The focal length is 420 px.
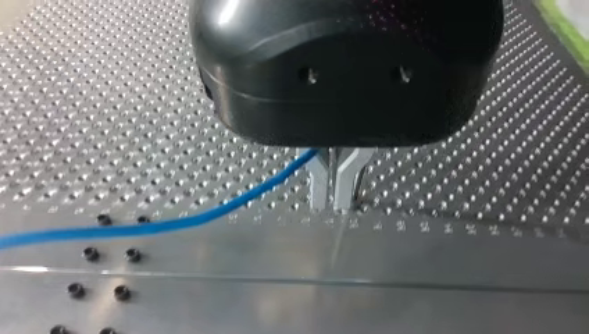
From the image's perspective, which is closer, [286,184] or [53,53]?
[286,184]

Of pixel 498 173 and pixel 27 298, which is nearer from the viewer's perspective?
pixel 27 298

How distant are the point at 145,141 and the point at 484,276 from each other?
1.034 ft

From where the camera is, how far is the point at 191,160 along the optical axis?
1.263ft

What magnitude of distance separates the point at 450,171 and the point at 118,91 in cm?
34.9

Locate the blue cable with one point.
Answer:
[172, 221]

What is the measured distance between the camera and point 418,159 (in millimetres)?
412

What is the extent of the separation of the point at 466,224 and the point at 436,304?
0.086m

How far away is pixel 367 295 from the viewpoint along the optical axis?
30.4 cm

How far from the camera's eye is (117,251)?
31.2 centimetres

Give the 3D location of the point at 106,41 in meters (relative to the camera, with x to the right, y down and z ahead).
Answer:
(-0.235, -0.169, 0.515)

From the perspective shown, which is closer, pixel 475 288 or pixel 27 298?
pixel 27 298

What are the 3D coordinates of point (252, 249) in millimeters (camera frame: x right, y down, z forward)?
(-36, 53, 323)

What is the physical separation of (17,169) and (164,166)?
0.395ft

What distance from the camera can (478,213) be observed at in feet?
1.210

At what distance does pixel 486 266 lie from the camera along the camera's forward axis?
0.332 metres

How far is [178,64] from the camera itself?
0.491m

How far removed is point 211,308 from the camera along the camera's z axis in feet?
0.945
